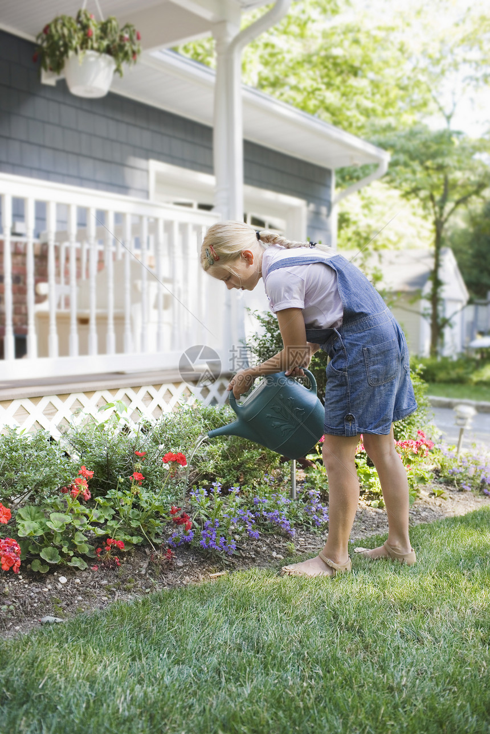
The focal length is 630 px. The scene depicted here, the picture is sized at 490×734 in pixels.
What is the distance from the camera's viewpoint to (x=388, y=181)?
14312 mm

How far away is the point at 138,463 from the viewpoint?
2758 mm

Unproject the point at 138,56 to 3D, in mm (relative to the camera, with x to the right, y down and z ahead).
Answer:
(-790, -2314, 4703)

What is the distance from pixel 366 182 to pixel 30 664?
8.73 meters

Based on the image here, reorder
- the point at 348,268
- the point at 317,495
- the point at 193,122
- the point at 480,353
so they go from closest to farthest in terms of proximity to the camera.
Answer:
the point at 348,268, the point at 317,495, the point at 193,122, the point at 480,353

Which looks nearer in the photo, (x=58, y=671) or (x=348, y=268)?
(x=58, y=671)

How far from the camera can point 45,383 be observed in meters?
3.55

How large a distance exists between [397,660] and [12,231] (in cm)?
473

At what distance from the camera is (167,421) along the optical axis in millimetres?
3193

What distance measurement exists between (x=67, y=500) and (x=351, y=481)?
42.0 inches

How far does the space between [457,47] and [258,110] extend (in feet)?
44.8

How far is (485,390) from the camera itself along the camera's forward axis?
10875 mm

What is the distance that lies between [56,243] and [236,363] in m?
2.16

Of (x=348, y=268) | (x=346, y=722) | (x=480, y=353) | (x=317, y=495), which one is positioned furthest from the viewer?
(x=480, y=353)

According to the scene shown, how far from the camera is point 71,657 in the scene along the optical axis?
5.43ft

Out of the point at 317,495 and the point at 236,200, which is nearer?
the point at 317,495

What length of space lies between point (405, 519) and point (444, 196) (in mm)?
13321

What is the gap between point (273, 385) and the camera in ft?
7.95

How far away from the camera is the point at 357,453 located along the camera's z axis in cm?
377

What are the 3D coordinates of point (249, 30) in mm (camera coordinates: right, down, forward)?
(32, -2513, 4719)

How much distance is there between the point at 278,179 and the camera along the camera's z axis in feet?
27.7

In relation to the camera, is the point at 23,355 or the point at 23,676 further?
the point at 23,355

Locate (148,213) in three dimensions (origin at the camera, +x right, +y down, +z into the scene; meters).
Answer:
(-0.67, -1.07, 4.39)
